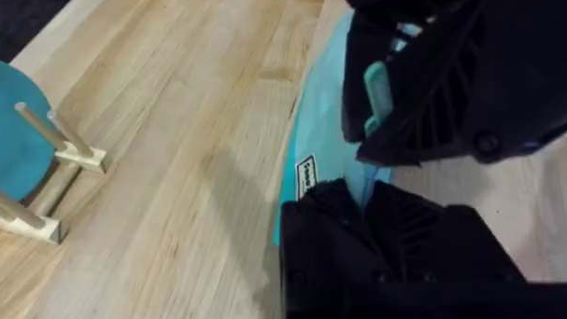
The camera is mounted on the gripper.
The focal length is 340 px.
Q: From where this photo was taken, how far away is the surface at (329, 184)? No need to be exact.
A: roughly 16cm
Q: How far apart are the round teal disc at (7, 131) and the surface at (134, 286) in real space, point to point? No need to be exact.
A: roughly 15cm
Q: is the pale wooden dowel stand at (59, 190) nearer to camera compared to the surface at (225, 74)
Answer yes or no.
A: yes
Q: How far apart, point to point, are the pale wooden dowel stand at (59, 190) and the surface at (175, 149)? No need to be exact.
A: roughly 10cm
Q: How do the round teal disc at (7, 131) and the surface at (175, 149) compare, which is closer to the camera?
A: the round teal disc at (7, 131)
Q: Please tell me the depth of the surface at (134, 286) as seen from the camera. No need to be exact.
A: roughly 25cm
